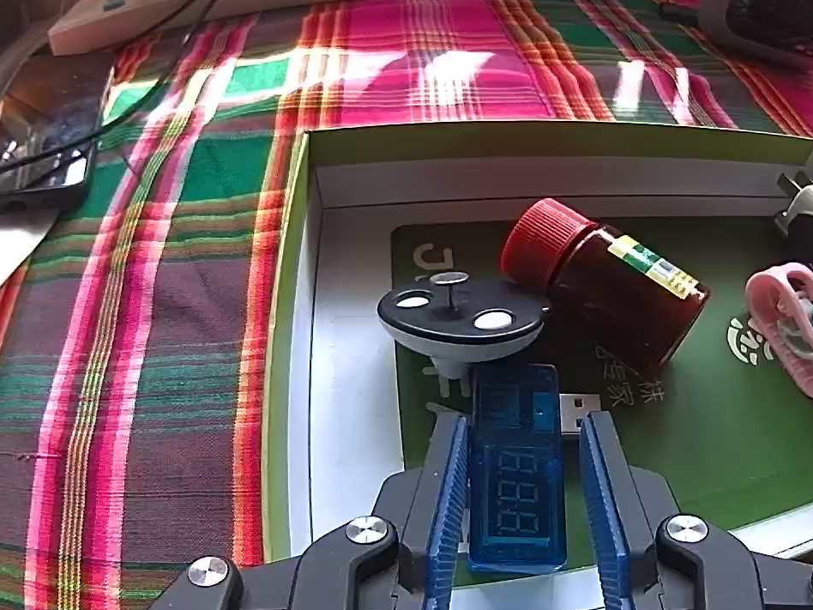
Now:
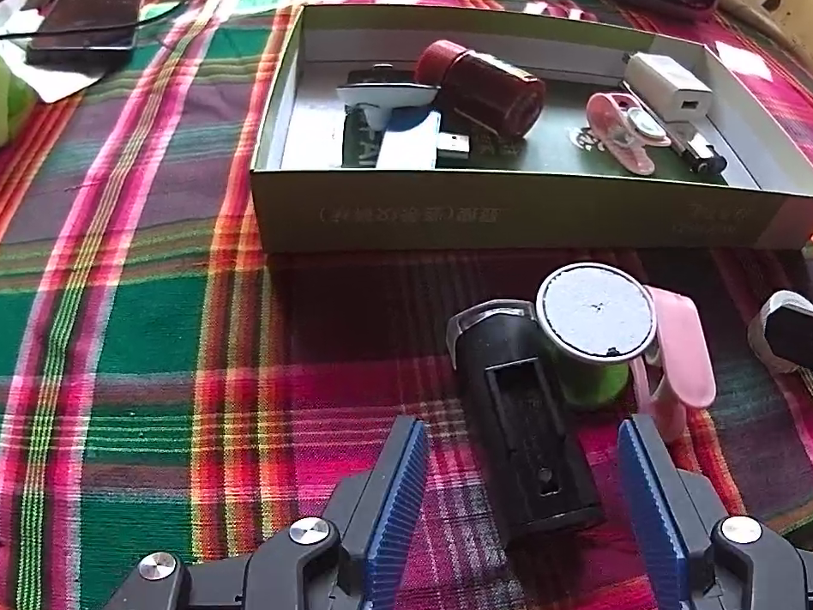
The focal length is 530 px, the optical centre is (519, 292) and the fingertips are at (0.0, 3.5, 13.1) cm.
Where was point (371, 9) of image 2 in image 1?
[419, 130]
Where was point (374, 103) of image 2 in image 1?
[447, 359]
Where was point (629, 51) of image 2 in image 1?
[785, 169]
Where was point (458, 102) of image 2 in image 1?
[578, 318]
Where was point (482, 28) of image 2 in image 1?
[586, 148]
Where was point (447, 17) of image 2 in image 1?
[537, 138]
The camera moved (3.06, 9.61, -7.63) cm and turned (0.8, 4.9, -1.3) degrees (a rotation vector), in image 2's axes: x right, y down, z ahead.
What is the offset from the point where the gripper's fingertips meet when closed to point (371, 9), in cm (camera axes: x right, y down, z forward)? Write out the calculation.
Same point in image 1: (419, 130)
Lens distortion: too large to triangulate
Estimated depth ≈ 24.1 cm
Right of the camera ≈ -7.7 cm
Down from the camera ≈ -14.8 cm
From the fingertips = (right, down, depth) - fingertips = (-7.7, -14.8, 24.1) - (0.0, 3.5, 13.1) = (-7.7, -18.3, 11.0) cm
Between the fingers? no
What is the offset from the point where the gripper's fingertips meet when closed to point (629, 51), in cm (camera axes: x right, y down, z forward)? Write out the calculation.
Same point in image 1: (785, 169)
Lens distortion: too large to triangulate
Estimated depth ≈ 29.1 cm
Right of the camera ≈ 6.7 cm
Down from the camera ≈ -14.5 cm
From the fingertips = (right, down, depth) - fingertips = (6.7, -14.5, 29.1) - (0.0, 3.5, 13.1) = (6.7, -18.0, 16.0) cm
Between the fingers? no
